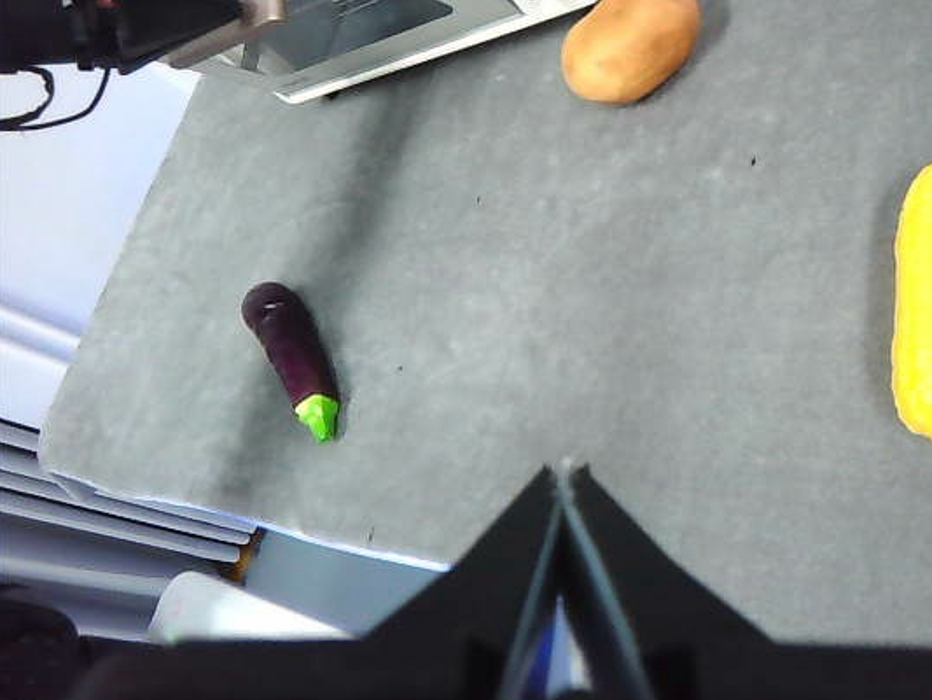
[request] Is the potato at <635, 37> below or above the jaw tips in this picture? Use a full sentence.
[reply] In the picture, the potato at <635, 37> is above the jaw tips.
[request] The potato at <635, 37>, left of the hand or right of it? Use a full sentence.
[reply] Relative to the gripper, the potato at <635, 37> is on the right.
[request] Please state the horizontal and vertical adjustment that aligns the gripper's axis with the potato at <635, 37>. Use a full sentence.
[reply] The sideways and vertical offset from the gripper's axis to the potato at <635, 37> is 0.041 meters to the right and 0.065 meters up.
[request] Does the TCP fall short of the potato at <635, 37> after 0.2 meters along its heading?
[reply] yes
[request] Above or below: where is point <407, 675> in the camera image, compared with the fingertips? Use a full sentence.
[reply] Point <407, 675> appears below the fingertips in the camera image.
